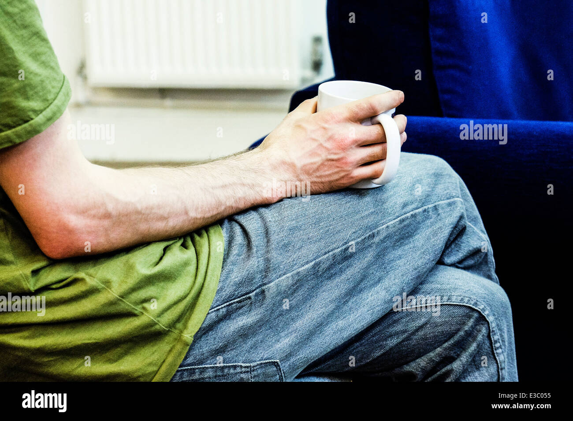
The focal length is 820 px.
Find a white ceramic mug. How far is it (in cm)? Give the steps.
Location: (385, 119)
Endpoints: (340, 80), (395, 174)
Apparent size = sqrt((395 - 340)^2 + (174 - 80)^2) = 109 px
Actual size: about 11.0 cm
Depth = focal length * actual size / apparent size = 820 * 11.0 / 109 = 82.8 cm
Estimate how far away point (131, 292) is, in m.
0.694
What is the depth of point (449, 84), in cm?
109.9
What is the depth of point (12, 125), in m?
0.634
